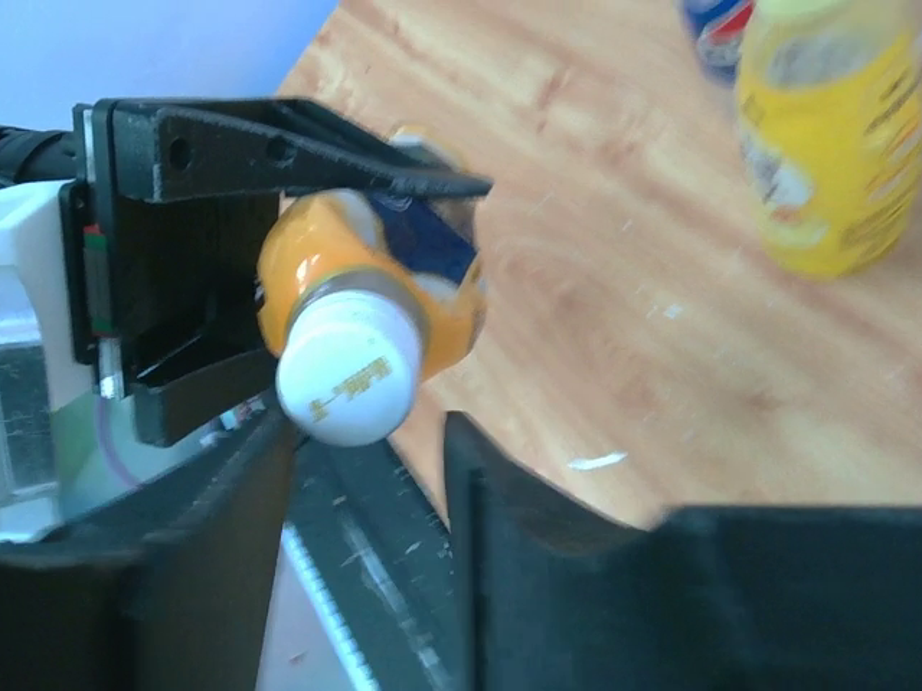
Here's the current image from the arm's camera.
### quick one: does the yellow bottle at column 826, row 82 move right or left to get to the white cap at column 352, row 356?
left

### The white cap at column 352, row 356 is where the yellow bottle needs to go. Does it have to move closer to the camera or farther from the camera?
closer

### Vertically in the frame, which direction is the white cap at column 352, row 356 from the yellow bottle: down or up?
down

